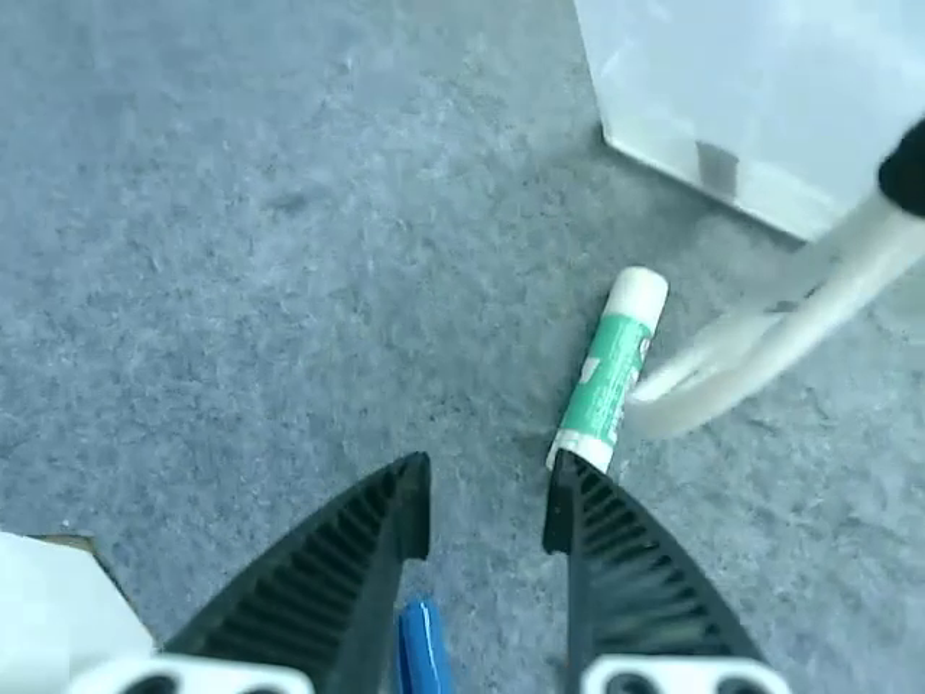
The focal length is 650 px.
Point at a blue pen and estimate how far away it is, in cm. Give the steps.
Location: (421, 652)
Edges: (399, 645), (444, 645)
Size in pixels = 444 − 399 = 45 px
True size ≈ 1.3 cm
Depth = focal length × true size / size in pixels = 650 × 1.3 / 45 = 18.8 cm
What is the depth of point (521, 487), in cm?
22.3
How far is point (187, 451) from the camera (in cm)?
23.0
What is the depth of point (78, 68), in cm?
30.9
